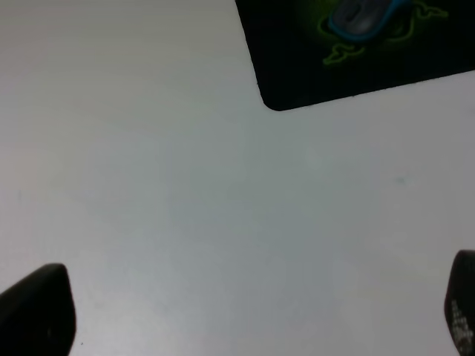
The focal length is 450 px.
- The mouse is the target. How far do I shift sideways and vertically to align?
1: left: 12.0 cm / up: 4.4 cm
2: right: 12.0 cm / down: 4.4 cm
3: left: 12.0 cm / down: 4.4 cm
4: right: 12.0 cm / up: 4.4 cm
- 4
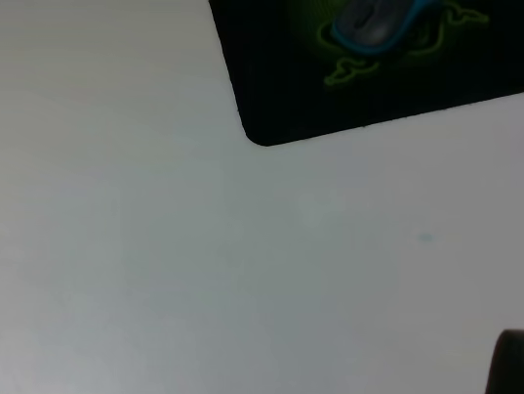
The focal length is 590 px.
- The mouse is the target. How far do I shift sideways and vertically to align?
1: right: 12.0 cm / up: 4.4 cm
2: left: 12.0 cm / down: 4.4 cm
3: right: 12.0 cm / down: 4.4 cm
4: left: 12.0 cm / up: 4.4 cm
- 1
